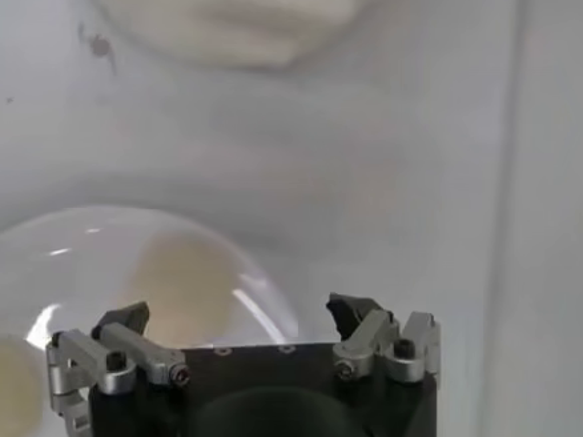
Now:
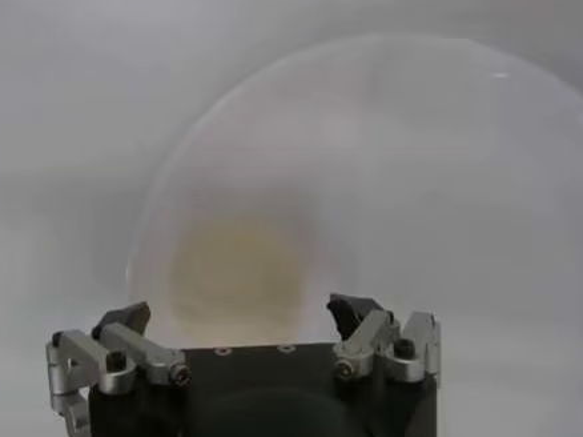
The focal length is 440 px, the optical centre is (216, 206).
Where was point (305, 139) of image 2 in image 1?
[55, 269]
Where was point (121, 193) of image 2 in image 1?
out of view
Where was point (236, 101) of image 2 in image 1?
[0, 234]
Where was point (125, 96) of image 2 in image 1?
out of view
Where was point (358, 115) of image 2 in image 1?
[101, 252]
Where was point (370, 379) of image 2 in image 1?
on the gripper
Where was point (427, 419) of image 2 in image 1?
on the gripper
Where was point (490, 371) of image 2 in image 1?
out of view
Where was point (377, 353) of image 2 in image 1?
on the gripper
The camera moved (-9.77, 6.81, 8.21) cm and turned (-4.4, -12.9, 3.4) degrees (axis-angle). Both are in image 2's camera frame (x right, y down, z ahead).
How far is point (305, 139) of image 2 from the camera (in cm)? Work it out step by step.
Match in image 1: (55, 269)
Lens distortion: small
Without the rotation = (55, 269) rotated by (4.4, 12.9, -3.4) degrees = (164, 238)
Shift in x = 164 − 305 = -141 px
Pixels from centre = 164 − 216 = -52 px
Depth = (focal length × move right − pixels from centre × move ahead) ÷ shift = (440 × (-9.77) − (-52) × 8.21) ÷ (-141) = (-4298.8 − (-426.92)) ÷ (-141) = -3871.88 ÷ (-141) = 27.5 cm
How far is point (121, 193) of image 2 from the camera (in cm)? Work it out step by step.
Match in image 1: out of view, so can't triangulate
Estimated depth ≈ 28.4 cm
